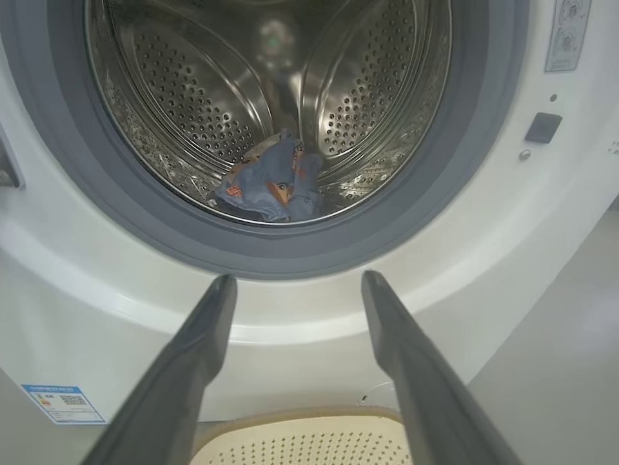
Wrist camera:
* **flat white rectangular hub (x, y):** No flat white rectangular hub in this image
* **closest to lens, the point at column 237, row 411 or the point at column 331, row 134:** point at column 237, row 411
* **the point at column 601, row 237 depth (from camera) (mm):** 976
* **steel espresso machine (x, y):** Not found
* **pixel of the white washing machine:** column 57, row 310
